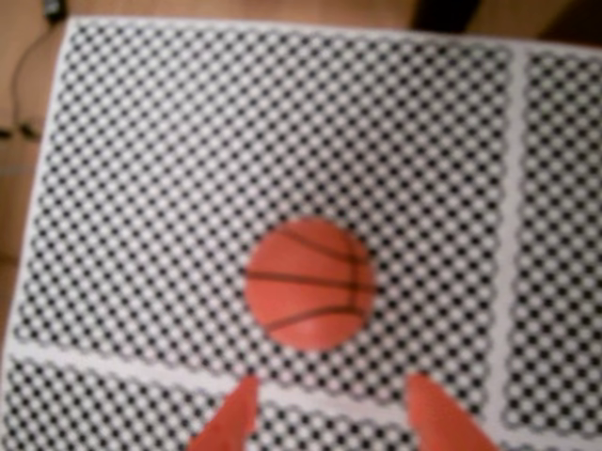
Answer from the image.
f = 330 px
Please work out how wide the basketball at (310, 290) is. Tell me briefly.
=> The span of the basketball at (310, 290) from edge to edge is 5.2 centimeters.
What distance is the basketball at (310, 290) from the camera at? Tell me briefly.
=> The range from the camera to the basketball at (310, 290) is 12.2 centimeters.
